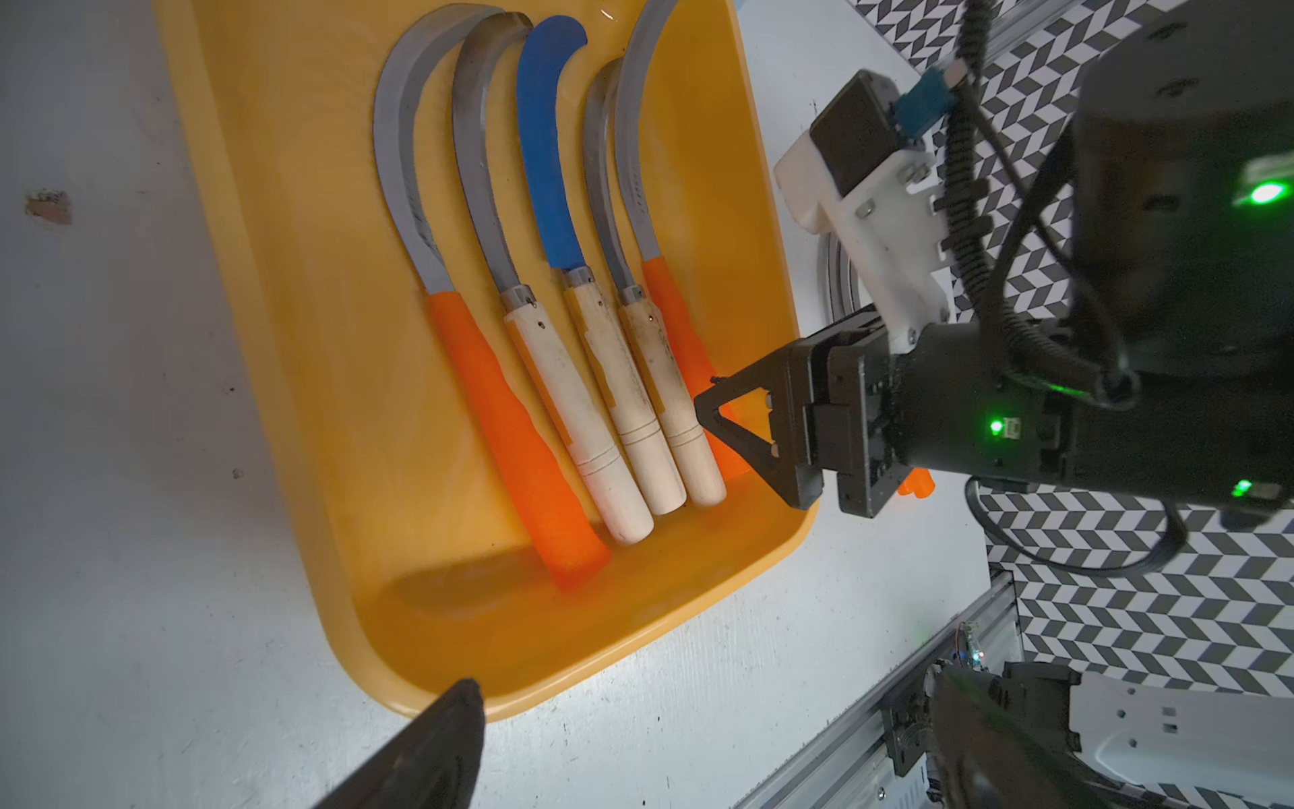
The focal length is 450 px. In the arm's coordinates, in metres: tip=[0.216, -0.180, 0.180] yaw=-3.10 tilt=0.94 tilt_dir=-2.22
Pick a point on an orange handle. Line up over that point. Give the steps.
Orange handle: pixel (573, 551)
Spot straight below the gripper: (457, 596)
Error right in the picture ≈ 0.048 m
Error up in the picture ≈ 0.017 m
Picture right, in the arm's axes = (cos(yaw), sin(yaw)) = (cos(-3.10), sin(-3.10)) = (-0.999, -0.042)
Picture up, in the arm's axes = (-sin(yaw), cos(yaw)) = (0.042, -0.999)
Move = error right × picture right + error up × picture up = 0.048 × (-0.999, -0.042) + 0.017 × (0.042, -0.999) = (-0.047, -0.019) m
Goal = tip + move = (0.216, -0.180) + (-0.047, -0.019) = (0.169, -0.199) m
Distance to move = √((-0.047)² + (-0.019)²) = 0.051 m
Lined up to begin with (within 0.02 m)? 0.051 ≥ 0.02, so no
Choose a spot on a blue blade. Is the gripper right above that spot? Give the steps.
Blue blade: pixel (559, 38)
Spot straight below the gripper: (457, 596)
Error right in the picture ≈ 0.023 m
Error up in the picture ≈ 0.286 m
Picture right, in the arm's axes = (cos(yaw), sin(yaw)) = (cos(-3.10), sin(-3.10)) = (-0.999, -0.042)
Picture up, in the arm's axes = (-sin(yaw), cos(yaw)) = (0.042, -0.999)
Move = error right × picture right + error up × picture up = 0.023 × (-0.999, -0.042) + 0.286 × (0.042, -0.999) = (-0.011, -0.287) m
Goal = tip + move = (0.216, -0.180) + (-0.011, -0.287) = (0.205, -0.467) m
Distance to move = √((-0.011)² + (-0.287)²) = 0.287 m
Lined up (within 0.02 m)? 0.287 ≥ 0.02, so no
